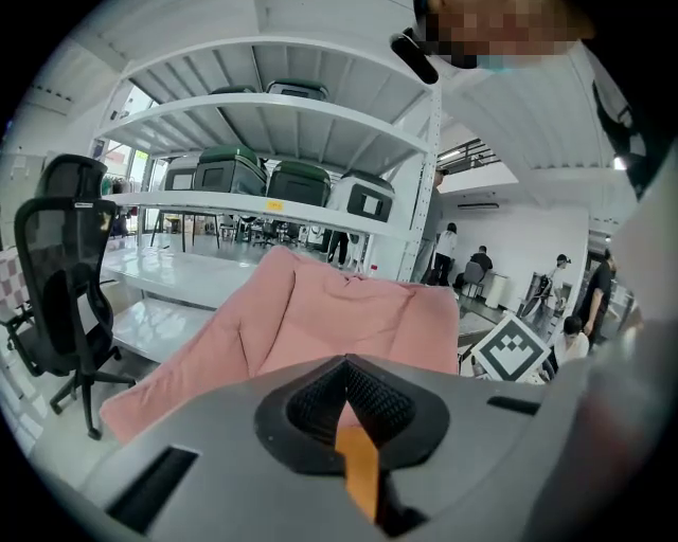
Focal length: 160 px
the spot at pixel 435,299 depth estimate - 407 mm.
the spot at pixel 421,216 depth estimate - 628 mm.
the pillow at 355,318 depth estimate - 445 mm.
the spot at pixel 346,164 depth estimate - 956 mm.
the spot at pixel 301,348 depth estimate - 454 mm.
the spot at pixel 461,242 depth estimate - 3629 mm.
